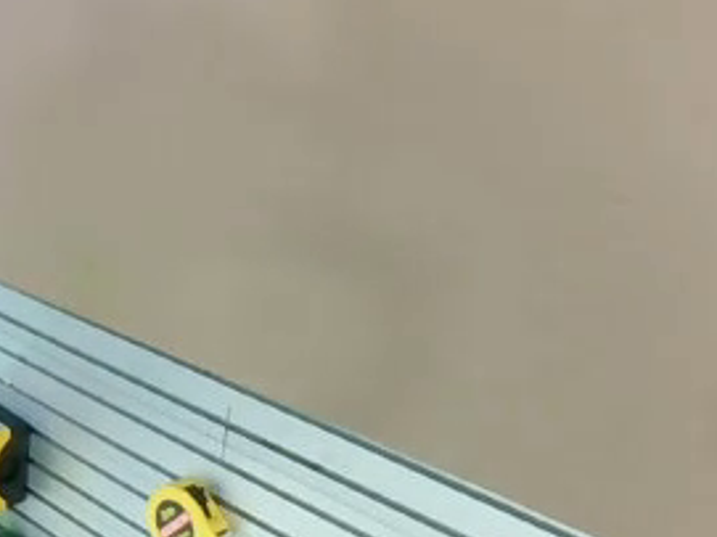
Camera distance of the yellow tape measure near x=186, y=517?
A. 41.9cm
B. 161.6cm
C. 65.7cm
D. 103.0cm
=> C. 65.7cm
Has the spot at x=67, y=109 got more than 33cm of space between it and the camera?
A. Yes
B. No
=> A. Yes
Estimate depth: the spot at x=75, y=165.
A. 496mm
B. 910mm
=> A. 496mm
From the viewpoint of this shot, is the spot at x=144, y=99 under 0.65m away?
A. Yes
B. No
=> A. Yes
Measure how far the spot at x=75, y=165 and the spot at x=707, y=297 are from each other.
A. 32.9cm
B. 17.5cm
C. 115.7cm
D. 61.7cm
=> A. 32.9cm
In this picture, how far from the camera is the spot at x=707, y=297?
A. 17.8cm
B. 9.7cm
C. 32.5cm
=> C. 32.5cm
